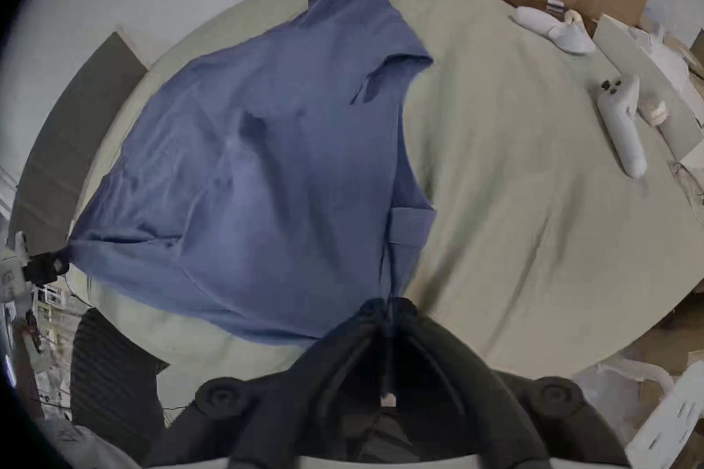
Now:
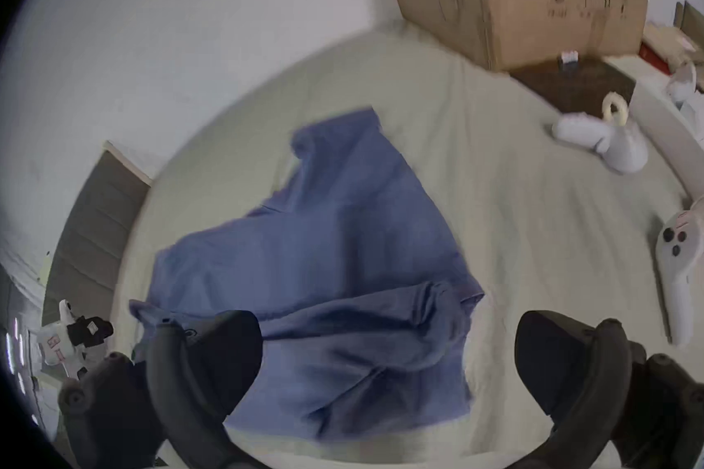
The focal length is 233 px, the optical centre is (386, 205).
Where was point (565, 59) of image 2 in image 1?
[551, 2]
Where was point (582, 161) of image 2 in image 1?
[535, 37]
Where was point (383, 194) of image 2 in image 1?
[373, 18]
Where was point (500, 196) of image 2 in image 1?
[460, 29]
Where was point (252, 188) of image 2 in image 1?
[264, 27]
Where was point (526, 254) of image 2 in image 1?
[472, 53]
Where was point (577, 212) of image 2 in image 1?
[520, 50]
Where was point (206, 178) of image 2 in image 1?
[217, 35]
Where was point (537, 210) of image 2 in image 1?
[487, 40]
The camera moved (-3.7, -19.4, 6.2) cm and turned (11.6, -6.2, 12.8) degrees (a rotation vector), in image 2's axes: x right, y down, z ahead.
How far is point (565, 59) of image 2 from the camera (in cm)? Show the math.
Match in image 1: (551, 2)
Lens distortion: too large to triangulate
Depth ~ 30.3 cm
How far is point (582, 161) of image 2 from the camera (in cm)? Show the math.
Match in image 1: (535, 37)
Lens distortion: too large to triangulate
Depth ~ 20.6 cm
